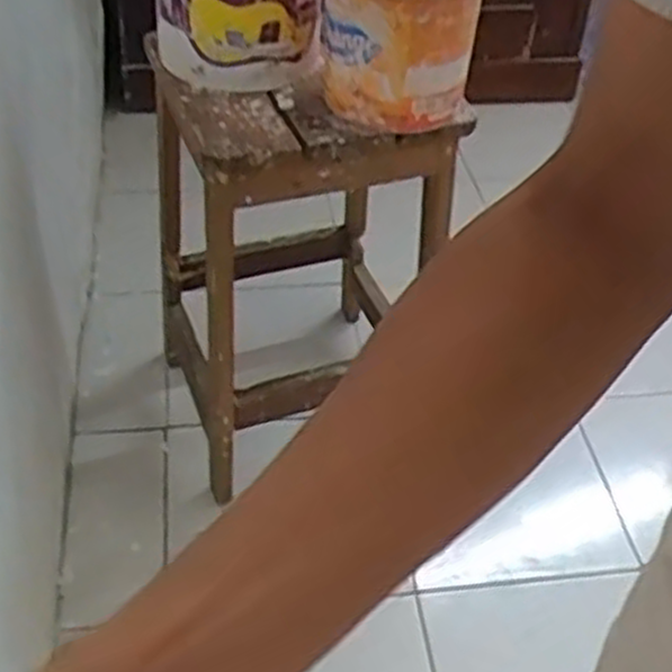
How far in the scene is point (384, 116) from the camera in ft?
2.877

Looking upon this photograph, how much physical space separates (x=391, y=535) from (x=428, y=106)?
0.636 metres

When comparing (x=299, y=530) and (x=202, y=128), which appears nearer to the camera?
(x=299, y=530)

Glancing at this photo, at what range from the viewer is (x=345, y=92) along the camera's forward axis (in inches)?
34.21

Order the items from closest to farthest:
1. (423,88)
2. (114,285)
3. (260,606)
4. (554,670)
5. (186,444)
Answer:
(260,606), (423,88), (554,670), (186,444), (114,285)

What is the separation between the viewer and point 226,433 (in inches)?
42.06

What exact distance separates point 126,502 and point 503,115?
1.295 m

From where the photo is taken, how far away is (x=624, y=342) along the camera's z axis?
342 mm

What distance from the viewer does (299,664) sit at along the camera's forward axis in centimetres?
30.5

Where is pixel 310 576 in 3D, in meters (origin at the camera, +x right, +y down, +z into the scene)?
(-0.009, 0.082, 0.305)

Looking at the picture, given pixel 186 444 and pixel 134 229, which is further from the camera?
pixel 134 229

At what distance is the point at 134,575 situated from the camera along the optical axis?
105.8 cm

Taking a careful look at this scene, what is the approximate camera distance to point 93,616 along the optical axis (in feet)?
3.329

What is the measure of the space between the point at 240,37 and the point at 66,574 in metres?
0.638

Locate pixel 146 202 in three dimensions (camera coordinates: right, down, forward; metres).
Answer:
(-0.309, -0.219, 1.475)

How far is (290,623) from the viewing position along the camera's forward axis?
0.992 feet

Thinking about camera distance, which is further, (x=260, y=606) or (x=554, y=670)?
(x=554, y=670)

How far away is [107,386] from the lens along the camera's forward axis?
1.272 metres

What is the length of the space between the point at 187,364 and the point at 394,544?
1.005 metres

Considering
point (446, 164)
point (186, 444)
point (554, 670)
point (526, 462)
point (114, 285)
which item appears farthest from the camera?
point (114, 285)

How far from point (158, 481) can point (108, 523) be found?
0.291ft

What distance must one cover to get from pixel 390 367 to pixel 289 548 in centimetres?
7.2

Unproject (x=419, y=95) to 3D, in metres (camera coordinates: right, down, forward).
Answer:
(0.080, -0.232, 0.865)
